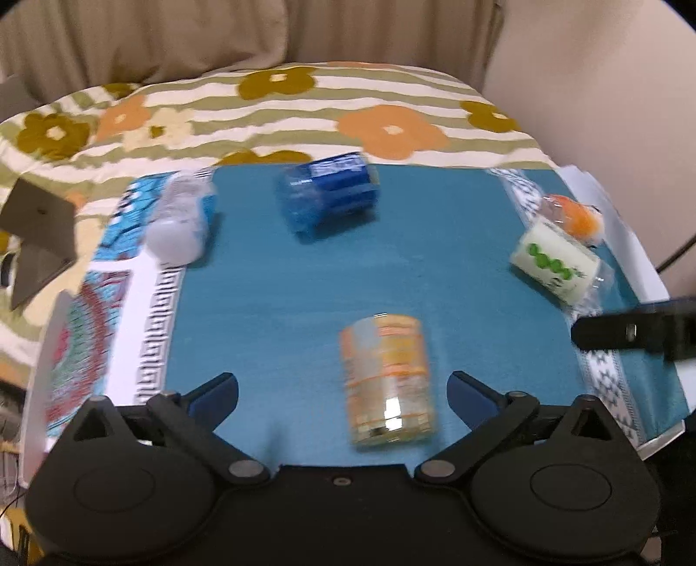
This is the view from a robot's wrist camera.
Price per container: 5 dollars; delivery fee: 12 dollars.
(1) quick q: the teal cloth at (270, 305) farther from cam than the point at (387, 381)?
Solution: Yes.
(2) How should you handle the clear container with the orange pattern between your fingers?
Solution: Grip its sides gently
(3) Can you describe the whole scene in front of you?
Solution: Several bottle-like or cylindrical containers are spread over a blue surface with patterned borders, and your two black gripper fingers are in the foreground. Behind it is a striped fabric with large flowers in orange and mustard, with beige drapery at the back.
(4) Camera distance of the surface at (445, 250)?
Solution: Around 32.5 cm.
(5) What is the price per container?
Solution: 5 dollars
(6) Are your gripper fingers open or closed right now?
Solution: Open
